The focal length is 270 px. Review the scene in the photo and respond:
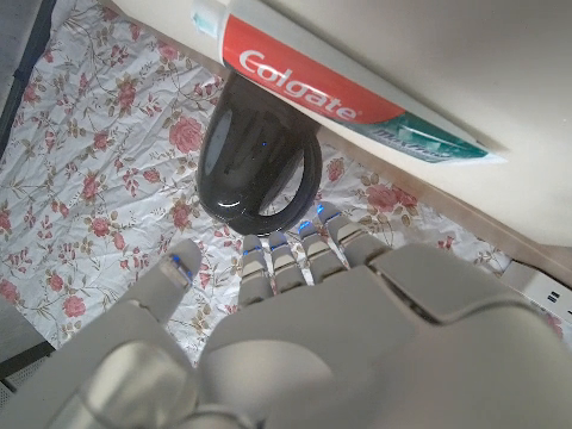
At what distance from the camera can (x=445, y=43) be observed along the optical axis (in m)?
0.10

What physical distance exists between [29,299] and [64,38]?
0.70 m

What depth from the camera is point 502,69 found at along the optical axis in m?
0.10

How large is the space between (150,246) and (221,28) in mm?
646

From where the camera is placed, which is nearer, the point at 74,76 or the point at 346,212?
the point at 346,212

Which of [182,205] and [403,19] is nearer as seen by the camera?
[403,19]

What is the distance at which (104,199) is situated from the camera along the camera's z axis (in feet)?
2.33

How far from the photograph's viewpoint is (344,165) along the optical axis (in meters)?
0.56

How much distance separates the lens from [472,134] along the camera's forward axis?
0.15 meters

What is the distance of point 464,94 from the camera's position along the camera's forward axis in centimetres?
12.0

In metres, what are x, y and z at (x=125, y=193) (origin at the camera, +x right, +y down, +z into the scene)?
(-0.417, -0.049, 0.692)

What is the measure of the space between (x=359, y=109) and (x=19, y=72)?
3.559 feet

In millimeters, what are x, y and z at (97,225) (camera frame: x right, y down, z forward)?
(-511, 29, 718)

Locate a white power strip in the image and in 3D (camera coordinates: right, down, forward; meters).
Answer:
(559,303), at (0.456, 0.136, 0.444)

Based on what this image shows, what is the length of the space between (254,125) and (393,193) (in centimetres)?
32.0

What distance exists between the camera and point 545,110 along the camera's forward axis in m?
0.10

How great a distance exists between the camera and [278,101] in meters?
0.37

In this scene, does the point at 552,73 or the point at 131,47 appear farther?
the point at 131,47
